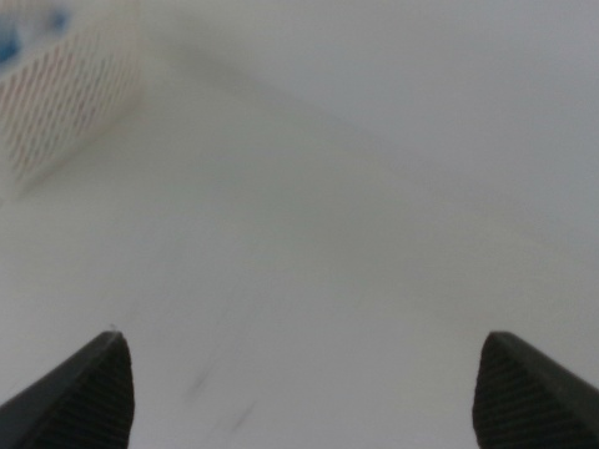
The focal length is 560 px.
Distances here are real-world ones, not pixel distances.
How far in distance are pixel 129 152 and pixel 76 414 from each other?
0.636m

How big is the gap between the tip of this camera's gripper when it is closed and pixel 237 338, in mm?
404

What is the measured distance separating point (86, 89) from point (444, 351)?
1.601ft

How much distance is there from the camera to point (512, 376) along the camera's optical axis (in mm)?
105

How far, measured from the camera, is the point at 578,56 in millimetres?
515

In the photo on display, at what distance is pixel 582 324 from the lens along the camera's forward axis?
562mm

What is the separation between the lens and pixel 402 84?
633 millimetres

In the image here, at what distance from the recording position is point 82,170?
0.658 metres

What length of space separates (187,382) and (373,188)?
0.324 m

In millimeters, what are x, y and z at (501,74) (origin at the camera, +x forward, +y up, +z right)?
(564, 146, 195)

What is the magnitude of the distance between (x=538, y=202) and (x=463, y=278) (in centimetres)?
12.0

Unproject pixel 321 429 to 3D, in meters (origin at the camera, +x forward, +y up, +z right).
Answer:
(0.458, -0.166, 0.017)

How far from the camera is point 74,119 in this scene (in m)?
0.655

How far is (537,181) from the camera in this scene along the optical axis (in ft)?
1.988

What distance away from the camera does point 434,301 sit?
1.855 feet

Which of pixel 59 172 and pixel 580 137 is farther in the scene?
pixel 59 172

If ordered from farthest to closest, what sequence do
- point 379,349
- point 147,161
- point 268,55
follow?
1. point 268,55
2. point 147,161
3. point 379,349

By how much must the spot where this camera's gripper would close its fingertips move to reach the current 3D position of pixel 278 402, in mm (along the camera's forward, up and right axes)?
(352, -116, -18)

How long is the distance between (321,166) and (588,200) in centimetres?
28.9

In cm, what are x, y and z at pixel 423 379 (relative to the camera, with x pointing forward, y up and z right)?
(50.1, -13.6, 10.8)

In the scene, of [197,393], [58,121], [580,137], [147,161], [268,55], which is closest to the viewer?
[197,393]

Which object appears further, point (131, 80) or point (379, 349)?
point (131, 80)

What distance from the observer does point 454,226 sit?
0.643 meters

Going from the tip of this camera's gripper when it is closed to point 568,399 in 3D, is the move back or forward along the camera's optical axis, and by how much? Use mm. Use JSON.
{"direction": "back", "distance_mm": 29}

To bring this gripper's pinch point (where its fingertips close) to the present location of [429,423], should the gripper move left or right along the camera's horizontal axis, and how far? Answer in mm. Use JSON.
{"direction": "right", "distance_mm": 107}

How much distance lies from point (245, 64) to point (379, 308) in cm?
39.1

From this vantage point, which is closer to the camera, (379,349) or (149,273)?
(379,349)
